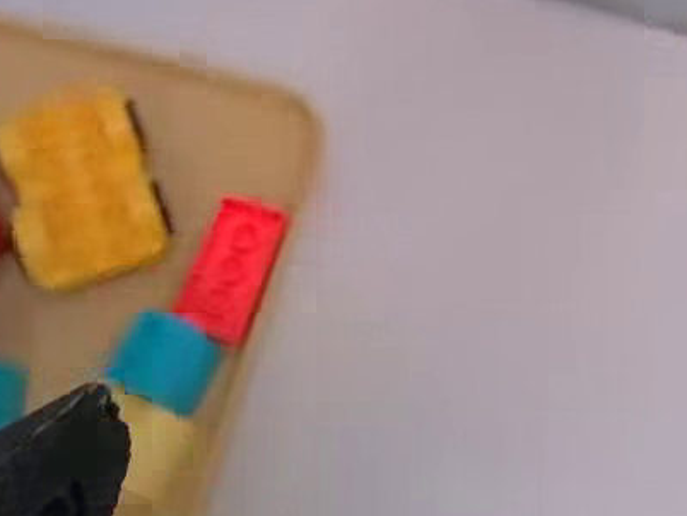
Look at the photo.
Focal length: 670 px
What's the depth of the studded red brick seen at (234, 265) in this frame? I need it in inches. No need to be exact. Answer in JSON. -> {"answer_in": 12}
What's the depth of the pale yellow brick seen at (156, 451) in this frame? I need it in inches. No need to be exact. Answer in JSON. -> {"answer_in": 10}
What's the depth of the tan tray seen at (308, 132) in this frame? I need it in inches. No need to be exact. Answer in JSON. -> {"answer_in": 14}
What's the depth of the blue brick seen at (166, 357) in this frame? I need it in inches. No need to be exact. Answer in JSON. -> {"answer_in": 11}
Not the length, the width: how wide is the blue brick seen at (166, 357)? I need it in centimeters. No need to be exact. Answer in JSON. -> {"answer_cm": 4}
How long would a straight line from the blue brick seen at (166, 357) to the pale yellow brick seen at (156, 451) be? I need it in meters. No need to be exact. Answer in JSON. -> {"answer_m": 0.04}
